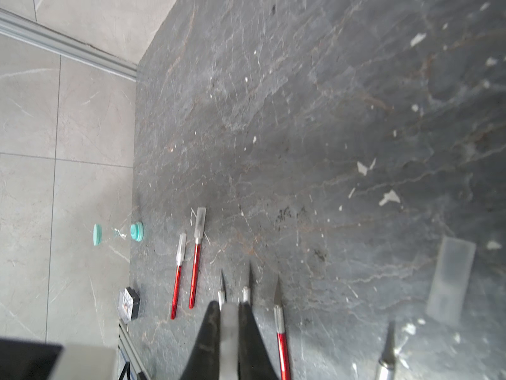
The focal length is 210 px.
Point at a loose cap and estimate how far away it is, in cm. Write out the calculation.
Location: (450, 280)
Opposite edges: (441, 322), (460, 239)
Span in pixels = √((460 - 441)² + (322 - 239)²) = 85 px
Actual span ≈ 4.4 cm
Distance from the camera = focal length × actual span / span in pixels = 210 × 4.4 / 85 = 10.9 cm
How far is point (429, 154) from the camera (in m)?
0.12
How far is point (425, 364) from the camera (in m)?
0.12
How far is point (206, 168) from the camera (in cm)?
30.5
